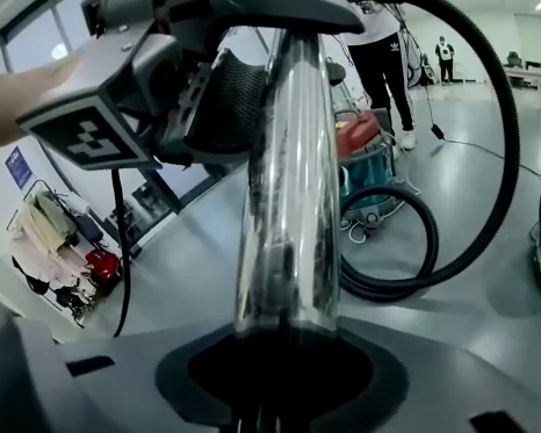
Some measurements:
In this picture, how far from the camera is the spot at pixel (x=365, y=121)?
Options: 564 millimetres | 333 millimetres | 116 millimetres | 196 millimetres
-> 564 millimetres
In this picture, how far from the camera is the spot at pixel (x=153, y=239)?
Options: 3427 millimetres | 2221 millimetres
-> 2221 millimetres
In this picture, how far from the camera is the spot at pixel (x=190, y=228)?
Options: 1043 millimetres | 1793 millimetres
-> 1793 millimetres
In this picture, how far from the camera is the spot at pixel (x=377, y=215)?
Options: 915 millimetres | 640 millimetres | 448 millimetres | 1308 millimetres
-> 640 millimetres
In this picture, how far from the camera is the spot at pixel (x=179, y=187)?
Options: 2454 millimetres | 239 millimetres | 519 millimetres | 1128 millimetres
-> 2454 millimetres
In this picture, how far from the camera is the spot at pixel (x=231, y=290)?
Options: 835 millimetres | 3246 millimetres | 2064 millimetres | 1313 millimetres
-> 835 millimetres
